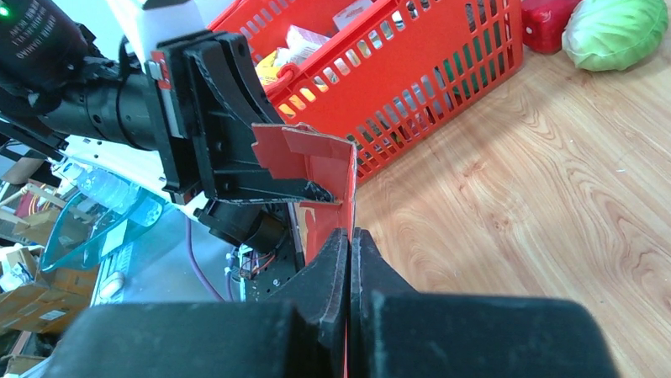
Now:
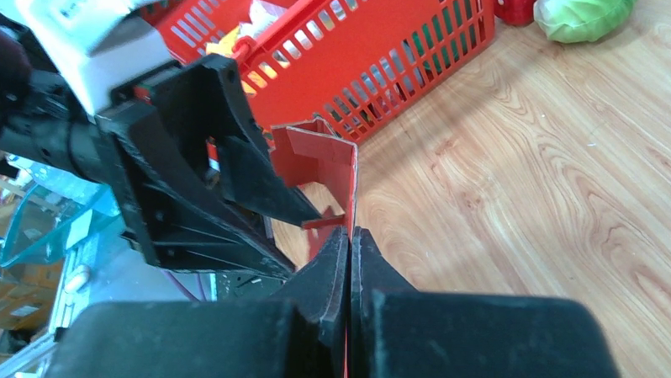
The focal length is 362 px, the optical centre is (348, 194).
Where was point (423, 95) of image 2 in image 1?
[451, 118]
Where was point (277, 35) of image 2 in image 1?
[319, 62]
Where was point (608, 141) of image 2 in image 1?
[637, 168]
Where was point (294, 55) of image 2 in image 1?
[332, 80]
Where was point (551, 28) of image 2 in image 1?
[579, 57]
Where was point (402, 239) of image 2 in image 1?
[430, 257]
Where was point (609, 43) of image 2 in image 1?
[637, 72]
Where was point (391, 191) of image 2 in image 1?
[419, 210]
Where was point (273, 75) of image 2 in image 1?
[312, 98]
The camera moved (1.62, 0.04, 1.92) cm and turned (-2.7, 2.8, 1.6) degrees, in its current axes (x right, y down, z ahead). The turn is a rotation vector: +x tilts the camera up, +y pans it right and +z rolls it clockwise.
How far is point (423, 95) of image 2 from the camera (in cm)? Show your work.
In image 1: (451, 118)
Lens distortion: small
Corrected for the turn = (451, 118) rotated by (2.7, -2.8, -1.6) degrees = (431, 98)
Parallax in x = 431 − 423 = 8 px, too small to triangulate
Depth by eye ≈ 52.4 cm
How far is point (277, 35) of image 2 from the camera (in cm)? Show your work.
In image 1: (319, 62)
Lens distortion: small
Corrected for the turn = (319, 62) rotated by (2.7, -2.8, -1.6) degrees = (296, 43)
Parallax in x = 296 − 277 = 19 px
Pixels from centre = 296 − 348 = -52 px
Depth = (focal length × move right − pixels from centre × move ahead) / parallax = (362 × 1.62 − (-52) × 1.92) / 19 = (586.44 − (-99.84)) / 19 = 686.28 / 19 = 36.1 cm
